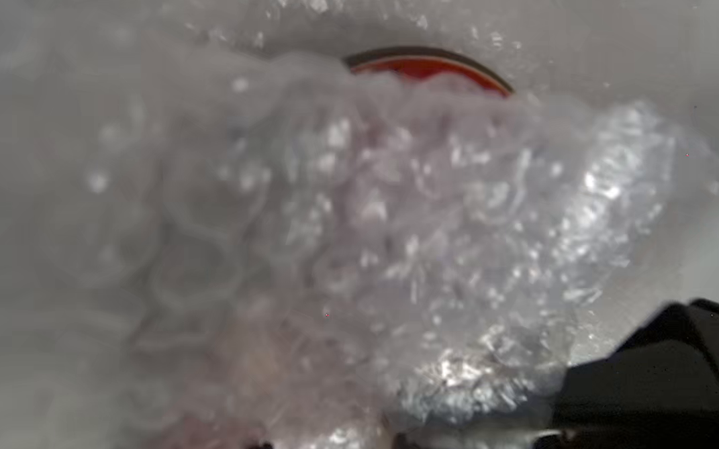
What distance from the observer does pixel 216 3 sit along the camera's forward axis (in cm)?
10.3

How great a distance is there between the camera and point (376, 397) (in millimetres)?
106

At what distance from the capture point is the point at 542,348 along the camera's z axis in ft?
0.363

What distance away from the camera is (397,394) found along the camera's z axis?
0.107 meters

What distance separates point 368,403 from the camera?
10.6 cm

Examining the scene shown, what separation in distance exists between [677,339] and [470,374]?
67mm

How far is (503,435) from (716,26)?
26.9 cm

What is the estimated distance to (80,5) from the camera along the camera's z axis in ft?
0.286

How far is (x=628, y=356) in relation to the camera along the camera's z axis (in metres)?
0.122

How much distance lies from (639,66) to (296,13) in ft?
0.604

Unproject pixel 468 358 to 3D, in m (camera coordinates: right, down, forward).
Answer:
(0.025, 0.029, 0.107)

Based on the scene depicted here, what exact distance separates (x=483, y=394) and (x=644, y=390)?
0.131 ft

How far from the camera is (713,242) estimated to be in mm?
341

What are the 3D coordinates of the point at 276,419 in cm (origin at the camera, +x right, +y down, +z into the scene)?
(-1.9, 4.1, 10.1)

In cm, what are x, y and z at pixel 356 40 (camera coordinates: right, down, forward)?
(-0.1, -4.9, 12.7)

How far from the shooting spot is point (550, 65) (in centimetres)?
18.2
